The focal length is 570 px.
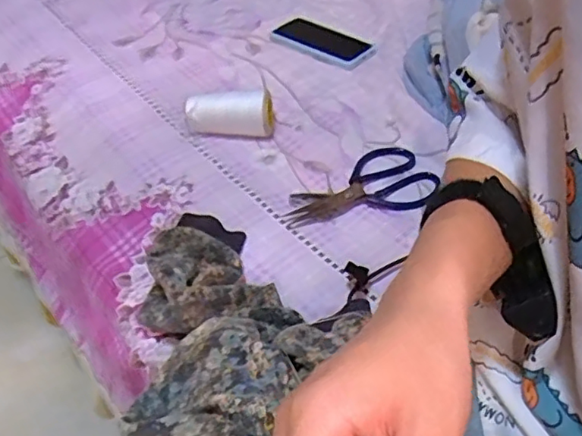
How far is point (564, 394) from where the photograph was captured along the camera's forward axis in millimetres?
346

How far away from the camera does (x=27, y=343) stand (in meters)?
1.114

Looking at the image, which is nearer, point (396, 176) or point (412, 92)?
point (396, 176)

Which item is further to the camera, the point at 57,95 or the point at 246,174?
the point at 57,95

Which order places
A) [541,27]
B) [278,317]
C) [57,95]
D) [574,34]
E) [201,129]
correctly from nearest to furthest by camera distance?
1. [574,34]
2. [541,27]
3. [278,317]
4. [201,129]
5. [57,95]

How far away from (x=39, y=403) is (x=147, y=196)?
0.547 m

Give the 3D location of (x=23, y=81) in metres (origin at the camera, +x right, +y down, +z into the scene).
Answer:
(-0.391, -0.198, 0.911)

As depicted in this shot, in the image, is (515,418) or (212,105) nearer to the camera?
(515,418)

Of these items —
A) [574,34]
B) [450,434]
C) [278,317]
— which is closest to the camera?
[450,434]

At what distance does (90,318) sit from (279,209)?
10.37 inches

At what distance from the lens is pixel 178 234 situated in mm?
600

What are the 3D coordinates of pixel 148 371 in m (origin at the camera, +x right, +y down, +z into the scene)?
(-0.145, 0.158, 0.589)

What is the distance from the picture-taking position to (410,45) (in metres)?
0.919

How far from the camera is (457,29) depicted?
731mm

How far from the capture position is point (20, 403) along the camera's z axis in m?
1.042

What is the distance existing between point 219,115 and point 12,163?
0.296 meters

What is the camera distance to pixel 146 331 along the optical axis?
1.993 ft

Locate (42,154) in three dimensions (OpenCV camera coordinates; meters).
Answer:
(-0.333, -0.083, 0.822)

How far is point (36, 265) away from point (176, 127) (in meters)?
0.294

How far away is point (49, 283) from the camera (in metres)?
0.838

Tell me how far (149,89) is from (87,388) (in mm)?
546

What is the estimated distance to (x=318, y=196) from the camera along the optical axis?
694 mm

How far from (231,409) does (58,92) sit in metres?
0.651
